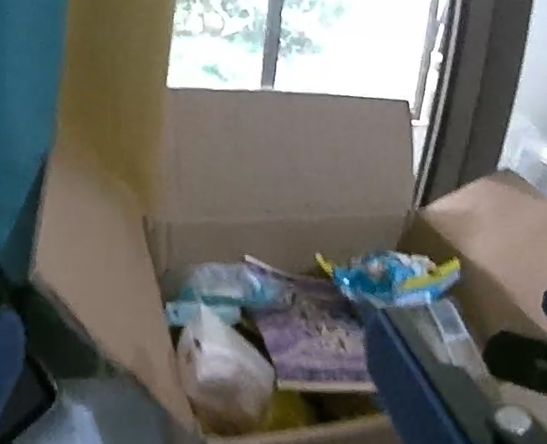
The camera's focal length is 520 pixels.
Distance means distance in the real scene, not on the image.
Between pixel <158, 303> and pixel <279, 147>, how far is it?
20.2 cm

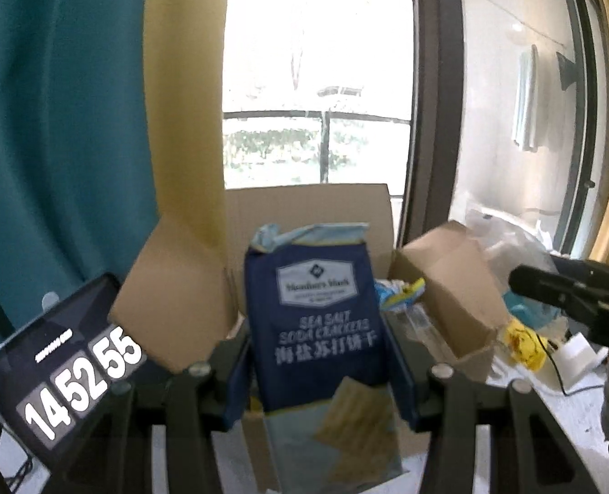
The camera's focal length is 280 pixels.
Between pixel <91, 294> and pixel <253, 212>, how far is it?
24.5 cm

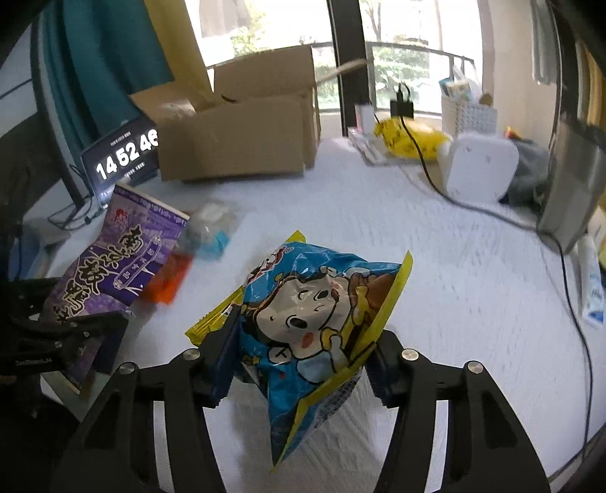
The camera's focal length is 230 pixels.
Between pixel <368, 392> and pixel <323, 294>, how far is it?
9.1 cm

